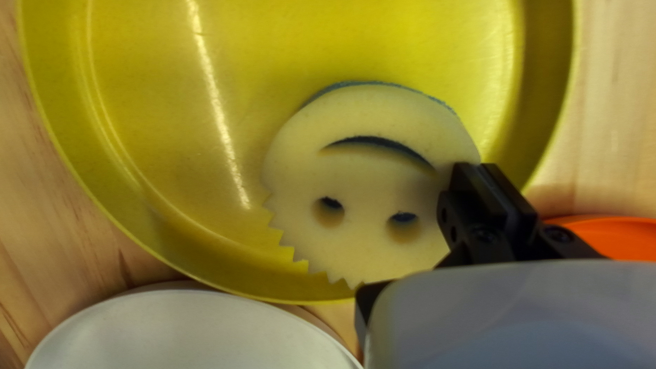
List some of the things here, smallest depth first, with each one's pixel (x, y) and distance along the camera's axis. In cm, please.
- yellow plate: [167, 113], 19.4 cm
- orange plate: [623, 238], 22.7 cm
- white plate: [186, 328], 25.1 cm

